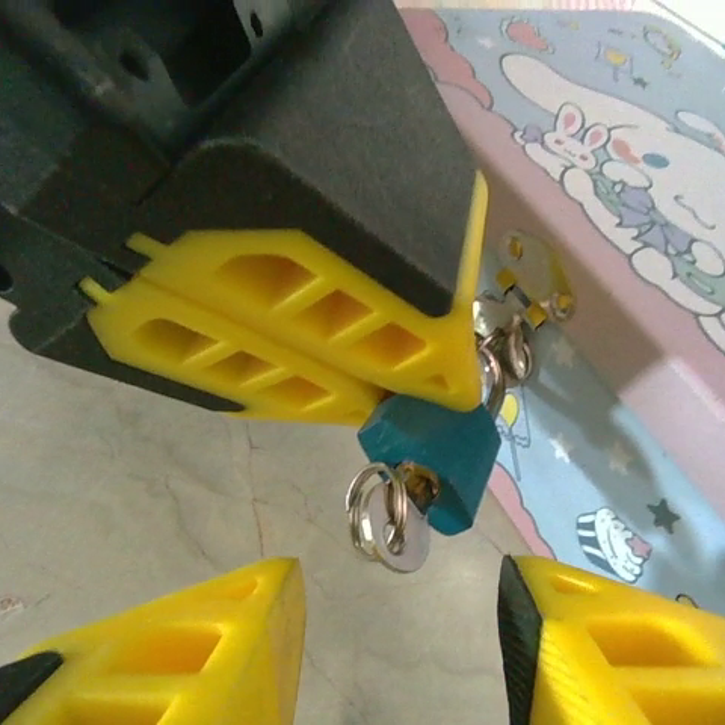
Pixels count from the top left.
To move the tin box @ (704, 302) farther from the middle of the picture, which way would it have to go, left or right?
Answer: right
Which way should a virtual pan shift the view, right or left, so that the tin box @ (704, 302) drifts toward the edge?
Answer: left
